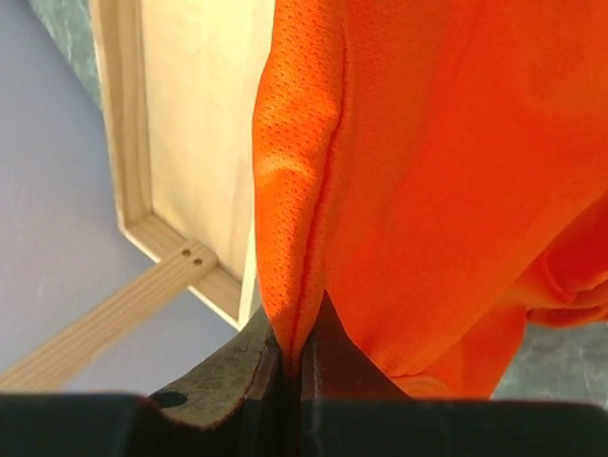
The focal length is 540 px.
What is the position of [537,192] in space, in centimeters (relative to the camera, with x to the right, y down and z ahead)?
(9.4, -1.5, 21.4)

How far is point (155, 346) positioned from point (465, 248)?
2.077 feet

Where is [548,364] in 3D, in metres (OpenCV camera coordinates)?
(0.205, 0.114, 0.441)

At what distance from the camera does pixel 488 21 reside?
182mm

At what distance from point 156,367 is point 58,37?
1.470ft

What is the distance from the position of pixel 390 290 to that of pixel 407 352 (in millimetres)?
27

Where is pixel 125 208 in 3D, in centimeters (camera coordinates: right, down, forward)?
(-23.1, -2.6, 70.0)

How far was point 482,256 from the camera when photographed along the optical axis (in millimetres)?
204

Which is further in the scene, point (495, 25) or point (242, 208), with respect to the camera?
point (242, 208)

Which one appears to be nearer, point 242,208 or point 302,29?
point 302,29

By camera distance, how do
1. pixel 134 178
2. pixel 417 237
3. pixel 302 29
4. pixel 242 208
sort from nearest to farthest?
pixel 302 29 < pixel 417 237 < pixel 242 208 < pixel 134 178

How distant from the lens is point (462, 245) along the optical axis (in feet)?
0.649

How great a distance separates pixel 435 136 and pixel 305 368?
0.112 meters

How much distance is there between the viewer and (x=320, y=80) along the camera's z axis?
0.097 meters

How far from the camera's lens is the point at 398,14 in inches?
4.99

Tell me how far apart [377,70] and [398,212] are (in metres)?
0.054

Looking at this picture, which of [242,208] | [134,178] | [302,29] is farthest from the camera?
[134,178]

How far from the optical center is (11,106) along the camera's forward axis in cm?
69.4

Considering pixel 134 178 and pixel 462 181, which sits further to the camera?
pixel 134 178

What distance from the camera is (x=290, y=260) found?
101mm

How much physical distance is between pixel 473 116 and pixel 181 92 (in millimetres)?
429

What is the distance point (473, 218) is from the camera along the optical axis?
20.0cm

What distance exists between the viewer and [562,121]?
20.8 centimetres
